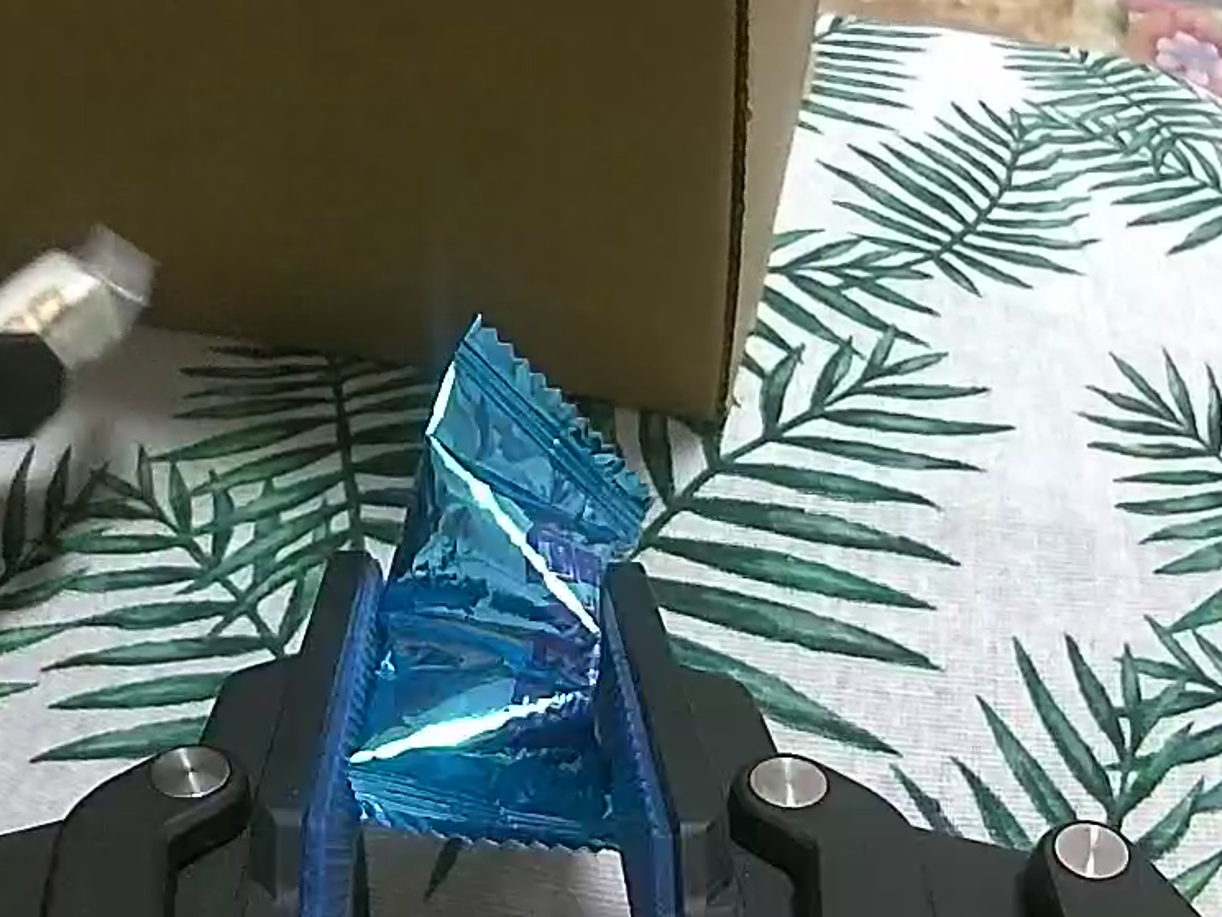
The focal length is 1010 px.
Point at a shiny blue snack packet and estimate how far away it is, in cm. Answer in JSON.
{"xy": [477, 743], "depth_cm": 9.5}
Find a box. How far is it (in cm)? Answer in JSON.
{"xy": [404, 23], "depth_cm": 16.6}
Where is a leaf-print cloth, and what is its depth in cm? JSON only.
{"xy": [1052, 513], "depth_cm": 17.0}
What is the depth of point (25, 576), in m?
0.183
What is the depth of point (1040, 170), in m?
0.270
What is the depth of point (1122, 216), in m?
0.247
